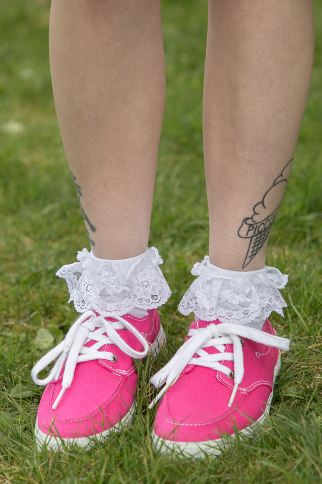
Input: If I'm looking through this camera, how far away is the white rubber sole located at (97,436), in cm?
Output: 64.9 cm
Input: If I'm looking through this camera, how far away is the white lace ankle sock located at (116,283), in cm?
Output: 69.0 cm
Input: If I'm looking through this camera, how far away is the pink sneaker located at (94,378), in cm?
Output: 67.9 cm
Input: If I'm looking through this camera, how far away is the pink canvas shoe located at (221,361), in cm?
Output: 68.2 cm
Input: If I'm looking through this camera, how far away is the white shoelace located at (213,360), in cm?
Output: 67.9 cm
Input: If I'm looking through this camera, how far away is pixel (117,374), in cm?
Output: 68.6 cm
